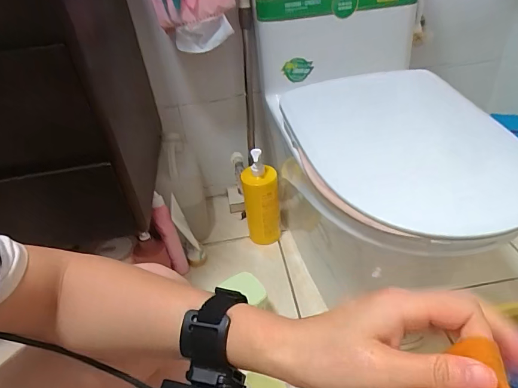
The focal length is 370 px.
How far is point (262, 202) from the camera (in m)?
0.981
